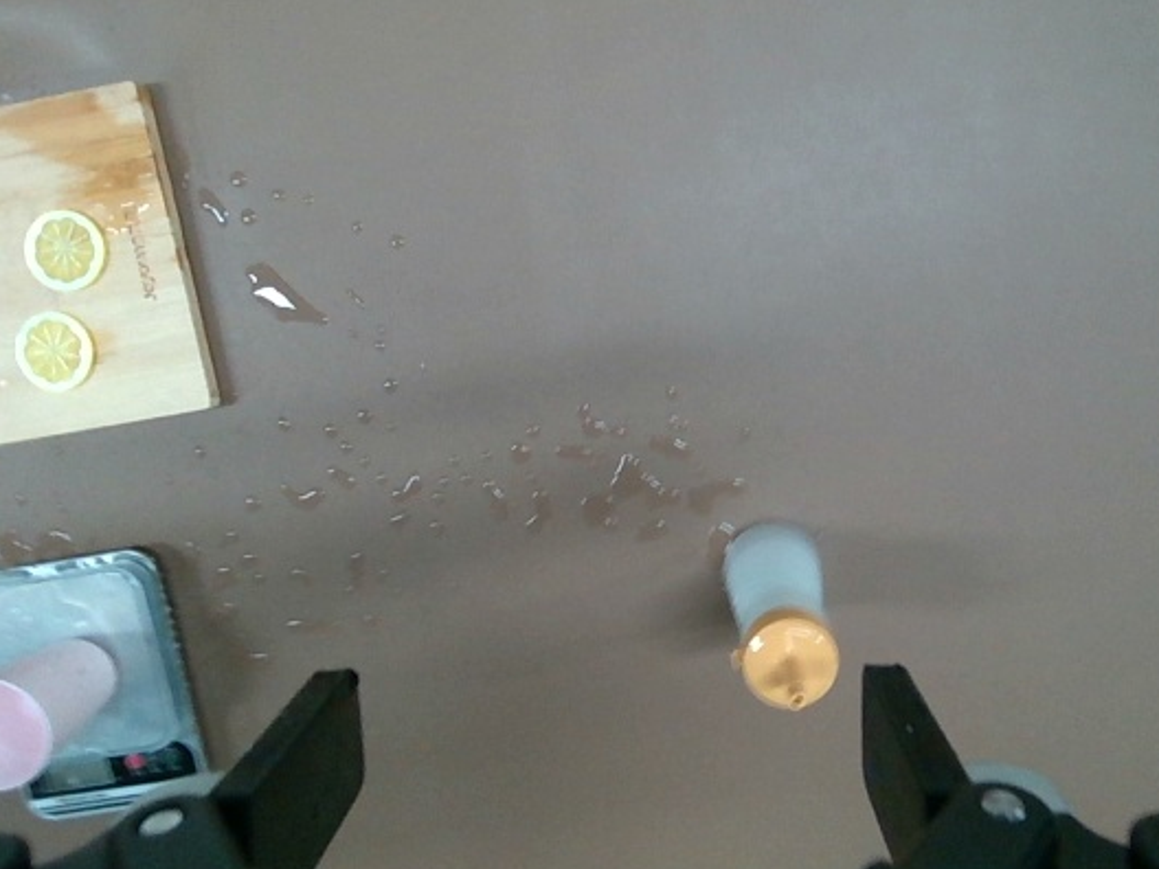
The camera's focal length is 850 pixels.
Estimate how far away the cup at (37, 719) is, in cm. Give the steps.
Physical span ≈ 6.9 cm
Edges: (14, 663), (52, 756)
Span in pixels = √((52 − 14)² + (756 − 663)²) = 100 px
Depth = focal length × physical span / span in pixels = 850 × 6.9 / 100 = 58.6 cm
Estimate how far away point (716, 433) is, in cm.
62.5
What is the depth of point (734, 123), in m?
0.597
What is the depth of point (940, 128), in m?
0.591
